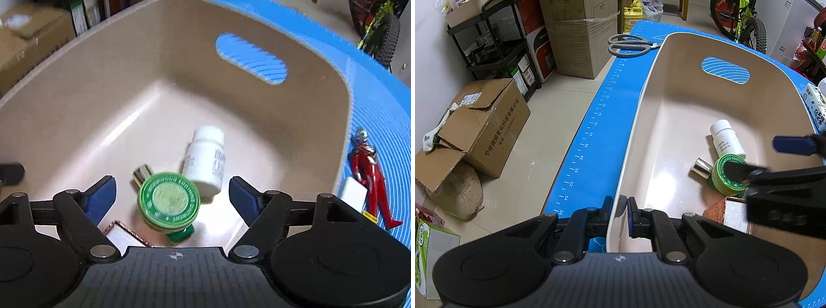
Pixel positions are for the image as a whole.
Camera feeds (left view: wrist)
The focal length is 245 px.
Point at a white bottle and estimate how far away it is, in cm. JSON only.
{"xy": [205, 159], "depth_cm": 21.9}
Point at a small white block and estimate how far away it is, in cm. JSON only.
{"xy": [352, 194], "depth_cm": 21.8}
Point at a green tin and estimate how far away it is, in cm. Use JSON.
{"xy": [168, 200], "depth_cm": 18.8}
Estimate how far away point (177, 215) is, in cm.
18.1
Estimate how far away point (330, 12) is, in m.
1.45
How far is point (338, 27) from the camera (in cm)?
132.4
